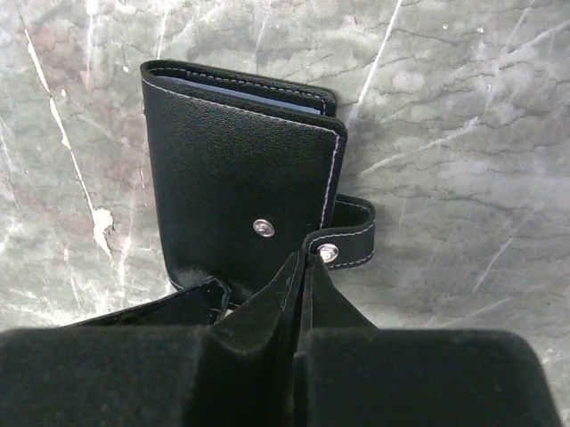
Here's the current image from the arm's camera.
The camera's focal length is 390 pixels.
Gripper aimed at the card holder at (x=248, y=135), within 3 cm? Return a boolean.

false

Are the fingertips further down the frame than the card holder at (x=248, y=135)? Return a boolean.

true

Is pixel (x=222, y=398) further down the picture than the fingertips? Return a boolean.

true

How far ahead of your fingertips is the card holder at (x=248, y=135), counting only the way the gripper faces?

approx. 2.2 cm

